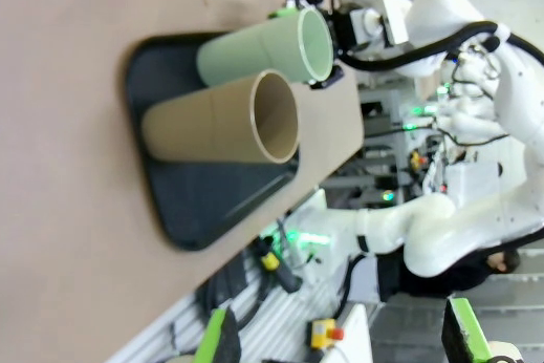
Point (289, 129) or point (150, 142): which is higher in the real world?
point (289, 129)
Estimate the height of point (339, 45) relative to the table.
about 13.7 centimetres
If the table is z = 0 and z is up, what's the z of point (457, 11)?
about 31.5 centimetres
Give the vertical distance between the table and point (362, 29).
about 17.8 centimetres
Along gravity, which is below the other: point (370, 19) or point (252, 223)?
point (252, 223)
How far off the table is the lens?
about 34.2 centimetres
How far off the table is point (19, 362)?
about 0.0 centimetres
